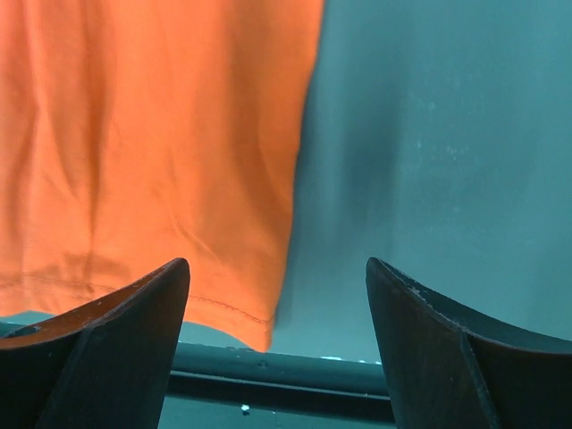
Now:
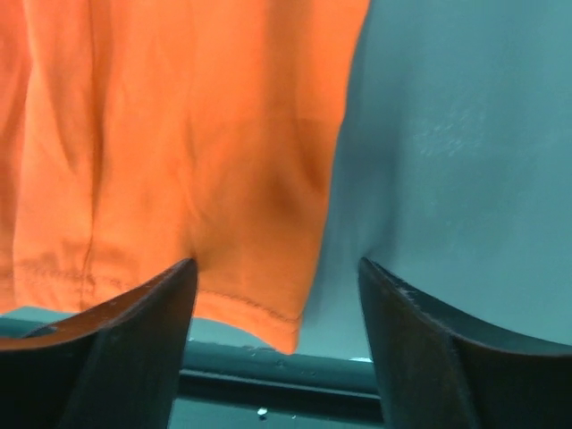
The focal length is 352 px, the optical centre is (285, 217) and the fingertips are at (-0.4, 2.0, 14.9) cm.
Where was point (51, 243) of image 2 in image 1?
[55, 256]
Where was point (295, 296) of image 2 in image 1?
[266, 299]
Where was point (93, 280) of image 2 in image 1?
[92, 288]
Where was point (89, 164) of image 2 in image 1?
[87, 188]
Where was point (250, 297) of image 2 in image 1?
[228, 301]
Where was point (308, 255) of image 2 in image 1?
[276, 263]
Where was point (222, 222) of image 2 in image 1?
[200, 237]
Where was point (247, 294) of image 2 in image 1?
[225, 299]
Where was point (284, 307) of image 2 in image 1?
[257, 310]
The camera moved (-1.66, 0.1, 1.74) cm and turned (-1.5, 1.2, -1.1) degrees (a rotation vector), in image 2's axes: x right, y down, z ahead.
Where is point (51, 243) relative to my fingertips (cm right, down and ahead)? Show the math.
Same point in image 1: (55, 256)
Lens distortion: small
With the camera's turn undone = (55, 256) rotated by (1.5, -1.2, 1.1) degrees = (44, 243)
Disparity in x = 44 - 51 = -7 px, too small to triangulate
Estimated depth ≈ 15.3 cm
Right of the camera ≈ -10.4 cm
Down from the camera ≈ 1.2 cm
Offset = (right, down, depth) - fingertips = (-10.4, 1.2, 15.3) - (-0.4, 2.0, 14.9) = (-10.0, -0.8, 0.4) cm
Between the fingers? no
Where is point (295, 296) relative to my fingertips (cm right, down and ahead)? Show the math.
Same point in image 1: (266, 299)
Lens distortion: small
With the camera's turn undone = (266, 299) rotated by (1.5, -1.2, 1.1) degrees = (257, 289)
Disparity in x = 257 - 295 = -38 px
Pixels from centre = 257 - 285 = -28 px
Depth = (focal length * move right - pixels from centre * move ahead) / disparity = (352 * (-1.66) - (-28) * 1.74) / (-38) = (-584.32 - (-48.72)) / (-38) = -535.6 / (-38) = 14.1 cm
Right of the camera = (x - centre x) * depth / focal length = (295 - 285) * 14.1 / 352 = 0.4 cm
Down from the camera = (y - centre y) * depth / focal length = (296 - 217) * 14.1 / 352 = 3.2 cm
Offset = (right, down, depth) - fingertips = (0.4, 3.2, 14.1) - (-0.4, 2.0, 14.9) = (0.8, 1.2, -0.8) cm
Between the fingers? yes
